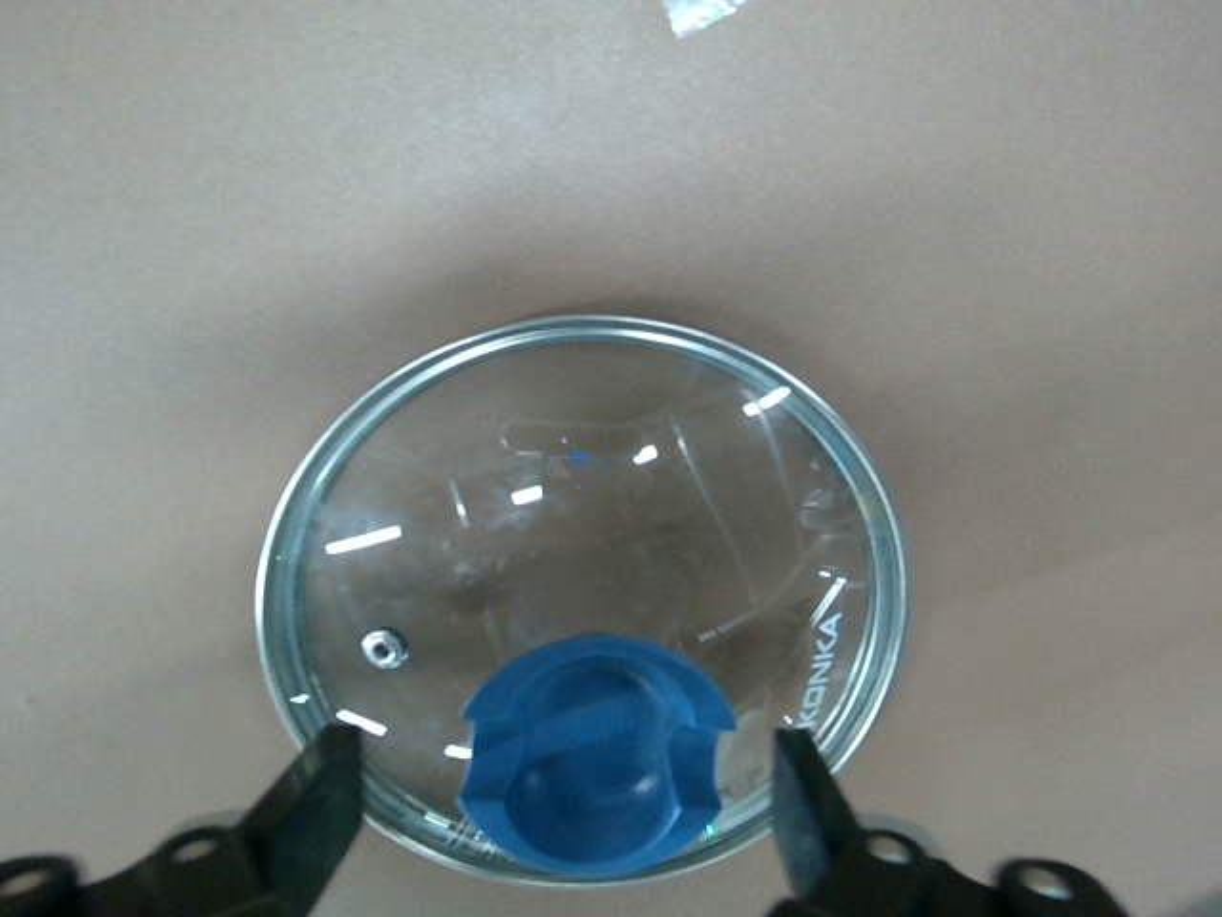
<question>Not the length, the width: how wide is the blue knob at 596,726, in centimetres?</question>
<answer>5.0 cm</answer>
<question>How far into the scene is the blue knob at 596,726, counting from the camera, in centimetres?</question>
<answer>15.1 cm</answer>
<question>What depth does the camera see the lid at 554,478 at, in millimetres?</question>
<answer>188 mm</answer>
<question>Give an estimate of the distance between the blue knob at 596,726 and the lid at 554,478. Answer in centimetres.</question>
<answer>6.4 cm</answer>
